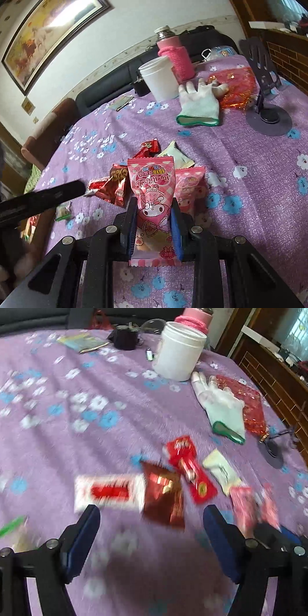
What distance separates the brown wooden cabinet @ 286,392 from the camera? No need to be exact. 73 cm.
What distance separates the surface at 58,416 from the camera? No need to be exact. 21 cm.
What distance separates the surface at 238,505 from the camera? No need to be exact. 20 cm.
